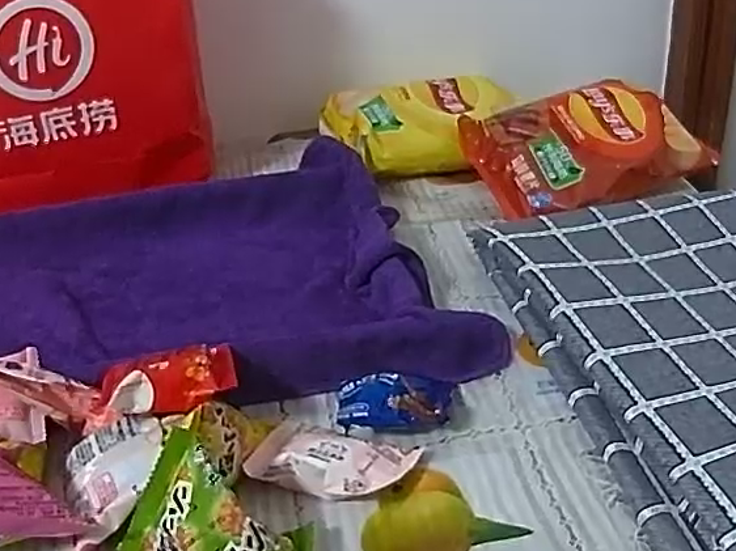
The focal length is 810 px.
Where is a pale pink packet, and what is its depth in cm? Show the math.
Position in the image: (309, 461)
Endpoints: (256, 447), (399, 479)
Span in the image = √((399 − 256)² + (479 − 447)²) = 147 px
Real span ≈ 7.2 cm
Distance = focal length × real span / span in the image = 810 × 7.2 / 147 = 39.7 cm
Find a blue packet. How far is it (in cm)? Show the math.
Position in the image: (375, 401)
Endpoints: (336, 399), (450, 405)
Span in the image = √((450 − 336)² + (405 − 399)²) = 114 px
Real span ≈ 6.0 cm
Distance = focal length × real span / span in the image = 810 × 6.0 / 114 = 42.6 cm
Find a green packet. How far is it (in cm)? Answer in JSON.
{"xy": [193, 532], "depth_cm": 31.5}
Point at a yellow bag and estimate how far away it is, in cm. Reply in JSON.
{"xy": [405, 130], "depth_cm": 62.0}
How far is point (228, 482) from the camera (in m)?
0.353
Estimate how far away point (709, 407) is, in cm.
37.8
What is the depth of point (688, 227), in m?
0.522
